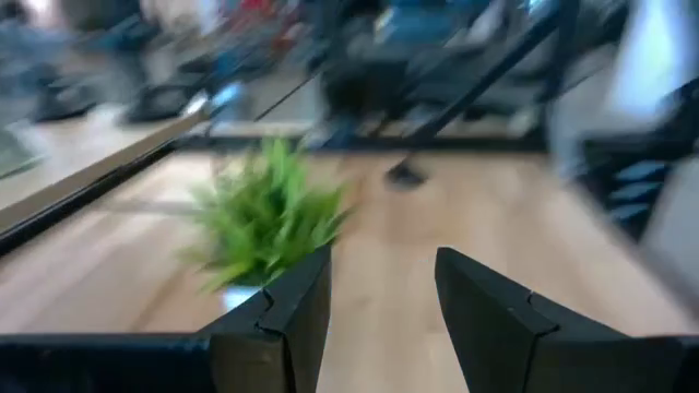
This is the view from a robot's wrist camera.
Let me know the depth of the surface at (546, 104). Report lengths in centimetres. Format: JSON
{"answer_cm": 62.1}
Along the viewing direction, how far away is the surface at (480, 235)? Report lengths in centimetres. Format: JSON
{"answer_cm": 43.8}
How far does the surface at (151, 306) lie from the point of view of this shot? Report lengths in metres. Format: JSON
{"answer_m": 0.346}
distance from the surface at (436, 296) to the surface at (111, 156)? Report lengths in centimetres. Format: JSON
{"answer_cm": 32.6}
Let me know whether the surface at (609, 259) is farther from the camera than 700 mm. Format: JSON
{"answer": false}
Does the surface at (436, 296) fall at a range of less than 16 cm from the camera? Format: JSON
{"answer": false}
